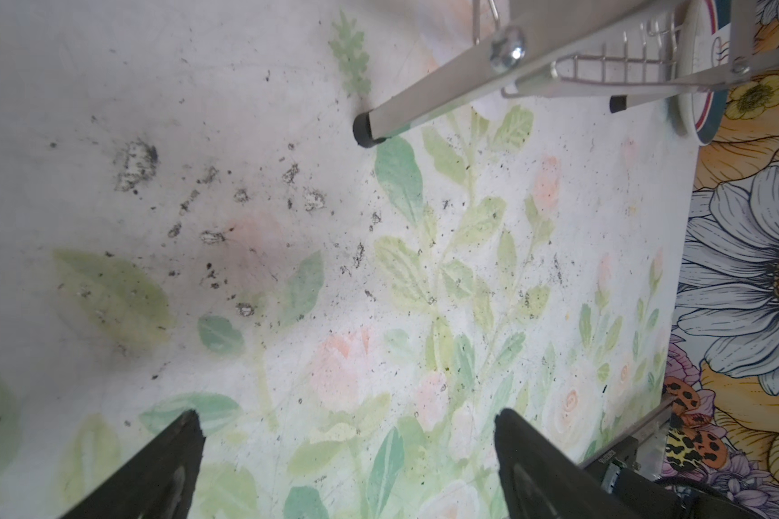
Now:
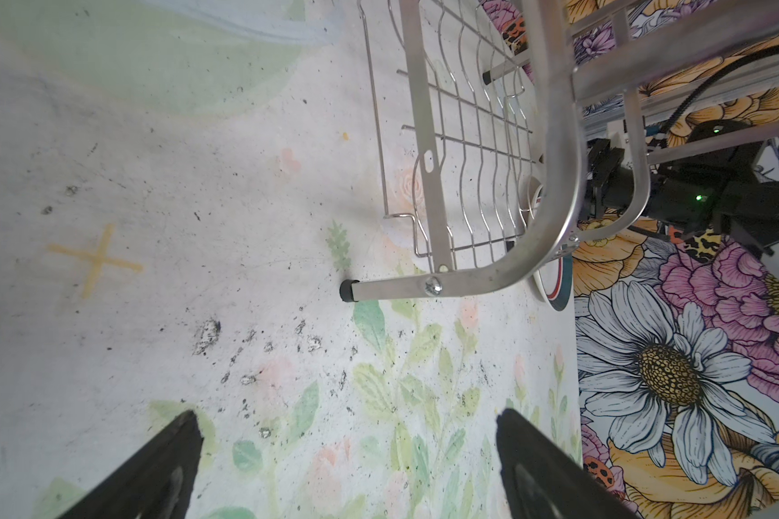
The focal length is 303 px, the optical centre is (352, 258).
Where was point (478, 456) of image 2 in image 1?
[538, 365]
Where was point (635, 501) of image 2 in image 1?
[725, 426]
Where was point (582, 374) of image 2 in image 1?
[682, 286]
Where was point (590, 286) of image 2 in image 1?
[720, 176]
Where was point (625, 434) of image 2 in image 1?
[728, 356]
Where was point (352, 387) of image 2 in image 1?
[373, 266]
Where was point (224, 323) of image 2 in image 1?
[163, 151]
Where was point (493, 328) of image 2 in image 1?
[577, 214]
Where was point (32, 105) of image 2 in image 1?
out of view
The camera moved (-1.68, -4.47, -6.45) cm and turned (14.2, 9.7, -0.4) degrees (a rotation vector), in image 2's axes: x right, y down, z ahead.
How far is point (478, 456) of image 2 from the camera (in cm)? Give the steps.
In image 1: (538, 365)
Lens distortion: small, but non-square pixels can throw off triangulation
Depth by eye ≈ 33.5 cm
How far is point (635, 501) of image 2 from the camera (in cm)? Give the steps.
In image 1: (725, 426)
Lens distortion: small, but non-square pixels can throw off triangulation
Depth by eye ≈ 59.2 cm
